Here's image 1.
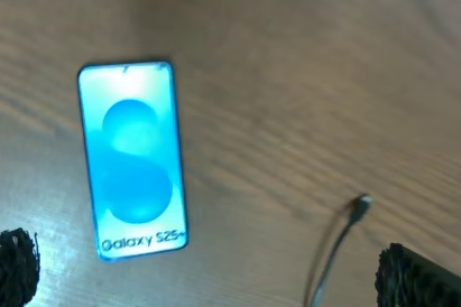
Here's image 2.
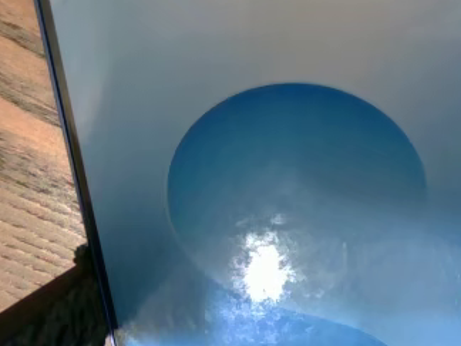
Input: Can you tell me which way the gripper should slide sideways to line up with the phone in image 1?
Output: left
